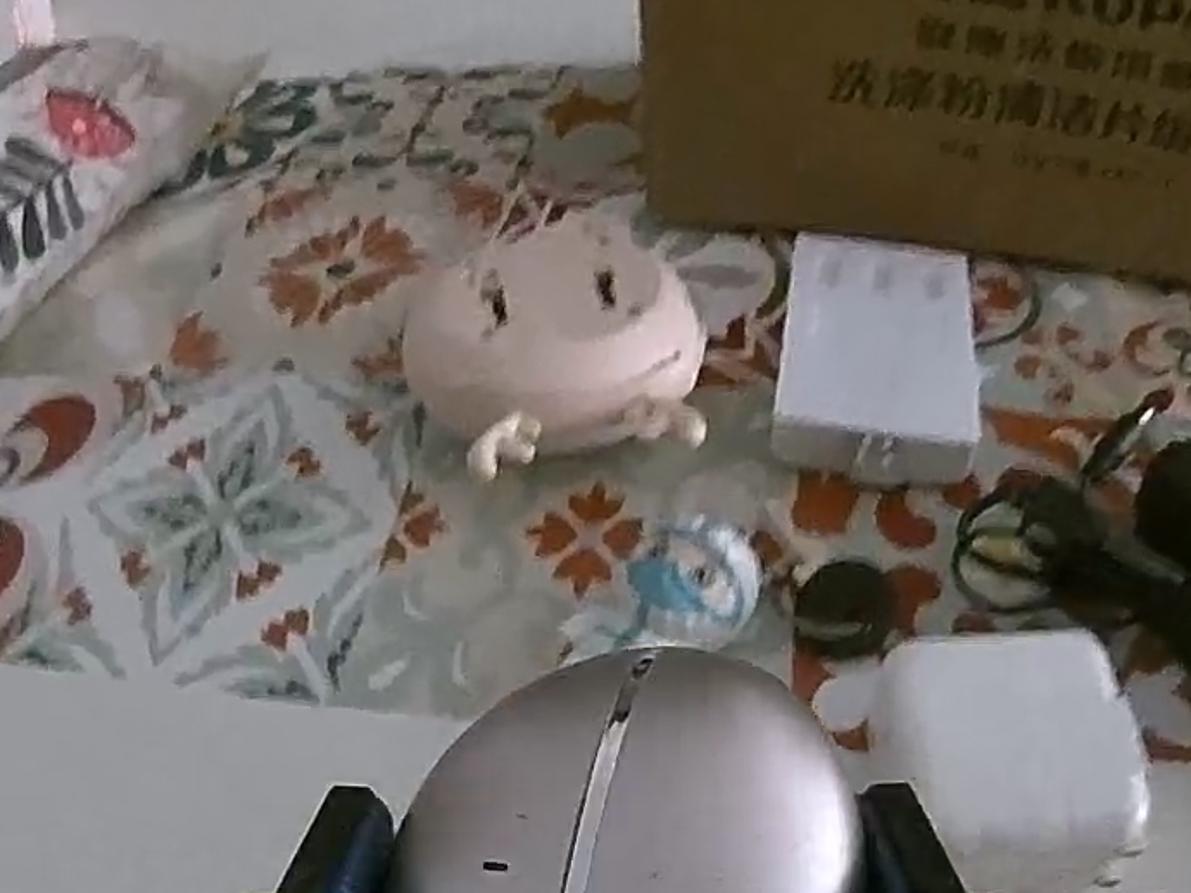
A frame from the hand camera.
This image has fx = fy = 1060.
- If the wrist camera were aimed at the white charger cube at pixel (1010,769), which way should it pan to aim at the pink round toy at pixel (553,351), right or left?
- left
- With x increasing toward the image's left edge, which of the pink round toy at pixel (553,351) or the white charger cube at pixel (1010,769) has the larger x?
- the pink round toy
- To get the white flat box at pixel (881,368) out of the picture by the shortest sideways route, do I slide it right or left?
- right
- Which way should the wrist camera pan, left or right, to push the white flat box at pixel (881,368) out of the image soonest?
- left
